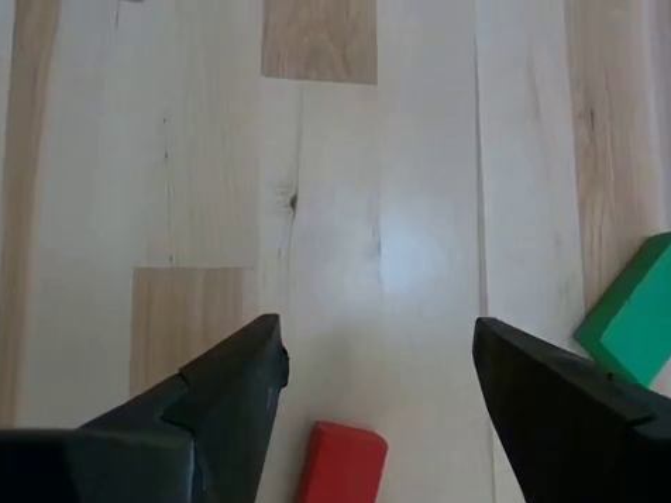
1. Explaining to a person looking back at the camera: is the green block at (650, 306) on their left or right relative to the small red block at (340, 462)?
left
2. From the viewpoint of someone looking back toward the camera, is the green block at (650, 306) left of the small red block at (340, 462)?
yes
